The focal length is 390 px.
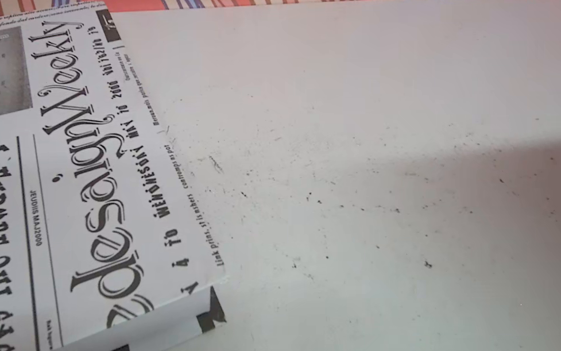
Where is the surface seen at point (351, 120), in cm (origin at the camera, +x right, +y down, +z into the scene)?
(4.7, -3.8, 30.1)

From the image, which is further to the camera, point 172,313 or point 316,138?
point 316,138

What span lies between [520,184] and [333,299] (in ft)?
0.505

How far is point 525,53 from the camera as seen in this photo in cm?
39.9

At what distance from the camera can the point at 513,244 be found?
248mm

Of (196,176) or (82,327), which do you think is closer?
(82,327)

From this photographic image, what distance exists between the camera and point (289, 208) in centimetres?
23.8

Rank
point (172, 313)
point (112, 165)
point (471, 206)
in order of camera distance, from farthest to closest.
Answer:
1. point (471, 206)
2. point (112, 165)
3. point (172, 313)

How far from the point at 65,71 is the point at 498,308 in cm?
27.2

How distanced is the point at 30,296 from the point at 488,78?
0.368m

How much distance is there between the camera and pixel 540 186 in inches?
11.19

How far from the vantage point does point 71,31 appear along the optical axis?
0.252 meters

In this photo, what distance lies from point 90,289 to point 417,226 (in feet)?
0.605

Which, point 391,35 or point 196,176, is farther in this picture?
point 391,35

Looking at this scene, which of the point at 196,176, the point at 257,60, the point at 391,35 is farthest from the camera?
the point at 391,35

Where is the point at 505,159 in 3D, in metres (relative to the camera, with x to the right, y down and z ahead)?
(0.144, -0.010, 0.297)

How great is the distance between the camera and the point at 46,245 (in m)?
0.147

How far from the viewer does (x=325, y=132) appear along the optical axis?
288 mm

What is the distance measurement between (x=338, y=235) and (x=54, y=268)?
0.495 ft

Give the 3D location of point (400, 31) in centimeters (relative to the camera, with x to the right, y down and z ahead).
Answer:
(10.8, -12.8, 40.2)

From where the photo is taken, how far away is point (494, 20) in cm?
43.6

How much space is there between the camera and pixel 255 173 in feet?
0.826

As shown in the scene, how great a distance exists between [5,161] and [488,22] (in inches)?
17.52
